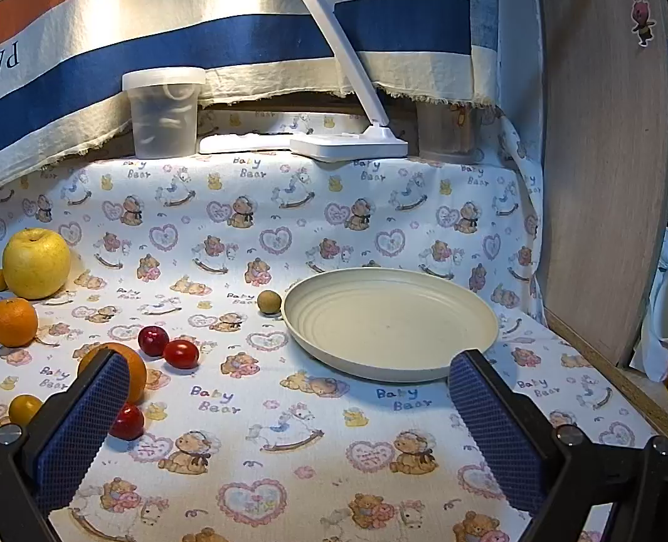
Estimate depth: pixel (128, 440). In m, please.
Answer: 0.196 metres
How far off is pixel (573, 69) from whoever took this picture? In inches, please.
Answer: 13.1 inches
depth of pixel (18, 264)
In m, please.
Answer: 0.312 metres
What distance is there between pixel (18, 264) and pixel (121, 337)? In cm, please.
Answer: 16.1 centimetres
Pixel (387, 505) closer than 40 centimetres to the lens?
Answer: Yes
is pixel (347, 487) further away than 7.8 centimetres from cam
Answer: Yes
